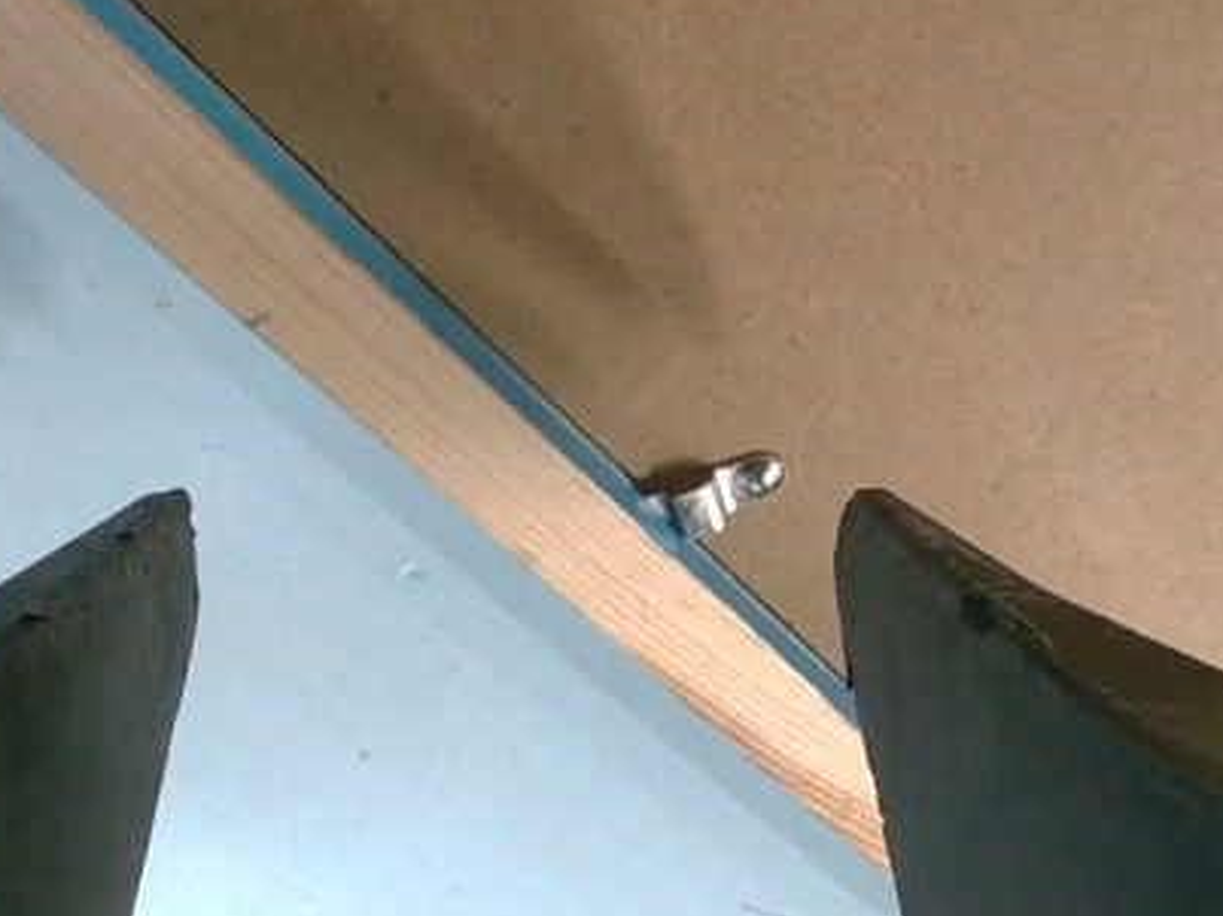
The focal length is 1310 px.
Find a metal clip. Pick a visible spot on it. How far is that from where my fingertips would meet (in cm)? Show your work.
Where the fingertips would meet: pixel (512, 526), depth ≈ 14.9 cm
Metal clip: pixel (701, 494), depth ≈ 17.7 cm
Forward = object depth - fingertip depth = 17.7 - 14.9 = 2.8 cm
Right of the fingertips ≈ 2.5 cm
Down from the fingertips ≈ -0.1 cm
Total distance = √(forward² + right² + down²) = √(2.8² + 2.5² + (-0.1)²) = 3.8 cm
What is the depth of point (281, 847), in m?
0.218
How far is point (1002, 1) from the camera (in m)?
0.146
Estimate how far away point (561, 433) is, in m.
0.166
